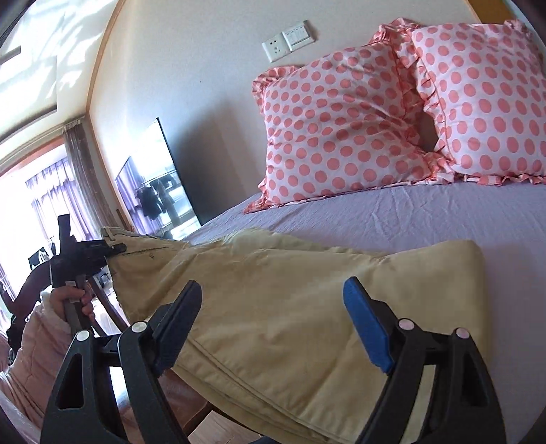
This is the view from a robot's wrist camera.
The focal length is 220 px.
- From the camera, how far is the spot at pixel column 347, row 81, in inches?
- 16.7 in
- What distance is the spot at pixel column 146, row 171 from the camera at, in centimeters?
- 108.4 cm
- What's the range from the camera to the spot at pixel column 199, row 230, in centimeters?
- 64.2 cm
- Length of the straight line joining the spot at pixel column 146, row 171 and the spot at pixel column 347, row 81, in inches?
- 44.2 in
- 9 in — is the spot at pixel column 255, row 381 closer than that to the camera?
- yes
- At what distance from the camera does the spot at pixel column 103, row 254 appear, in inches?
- 12.4 in
